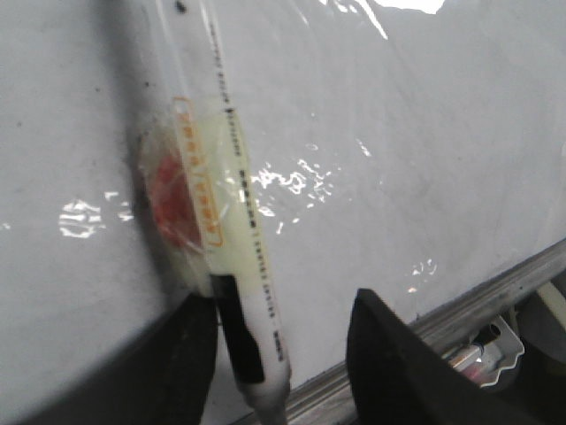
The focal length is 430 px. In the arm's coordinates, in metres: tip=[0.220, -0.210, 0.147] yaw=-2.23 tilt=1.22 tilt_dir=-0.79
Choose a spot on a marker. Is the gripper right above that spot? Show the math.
Marker: pixel (210, 145)
Spot straight below the gripper: (238, 378)
Error right in the picture ≈ -0.032 m
Error up in the picture ≈ 0.015 m
Picture right, in the arm's axes = (cos(yaw), sin(yaw)) = (cos(-2.23), sin(-2.23)) = (-0.612, -0.790)
Picture up, in the arm's axes = (-sin(yaw), cos(yaw)) = (0.790, -0.612)
Move = error right × picture right + error up × picture up = -0.032 × (-0.612, -0.790) + 0.015 × (0.790, -0.612) = (0.031, 0.016) m
New position = tip + move = (0.220, -0.210) + (0.031, 0.016) = (0.251, -0.194) m
Length of the move = √(0.031² + 0.016²) = 0.035 m
Lined up (within 0.02 m)? 0.035 ≥ 0.02, so no
